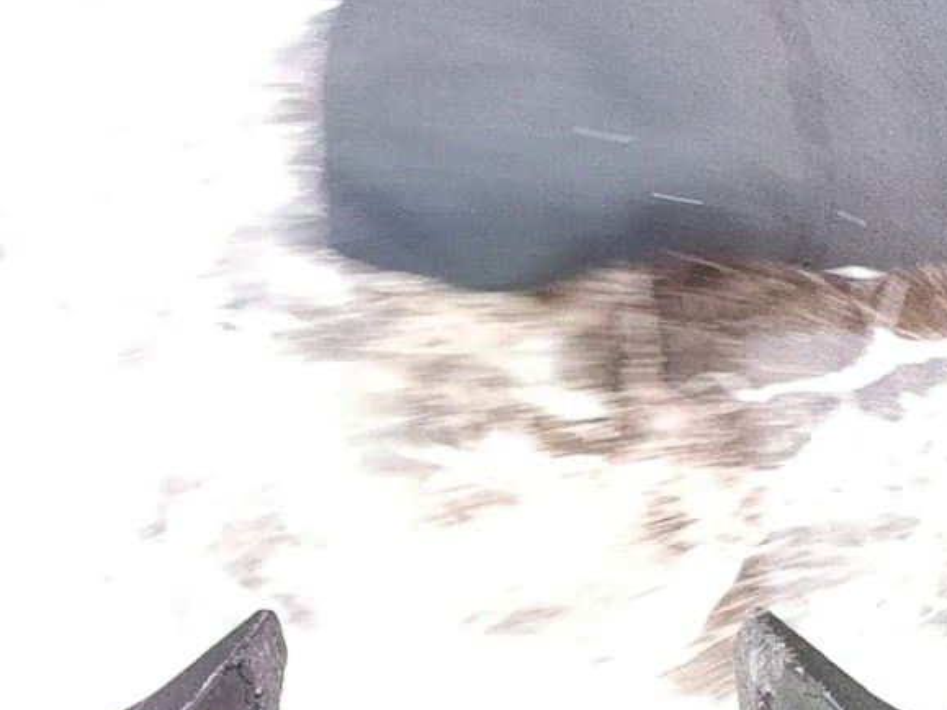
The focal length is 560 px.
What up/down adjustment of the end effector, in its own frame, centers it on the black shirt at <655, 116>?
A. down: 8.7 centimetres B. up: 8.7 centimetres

B

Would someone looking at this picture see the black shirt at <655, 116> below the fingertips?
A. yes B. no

B

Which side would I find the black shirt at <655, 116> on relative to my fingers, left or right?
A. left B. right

B

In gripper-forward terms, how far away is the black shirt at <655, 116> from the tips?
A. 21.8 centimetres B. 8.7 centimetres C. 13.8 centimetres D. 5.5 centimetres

D

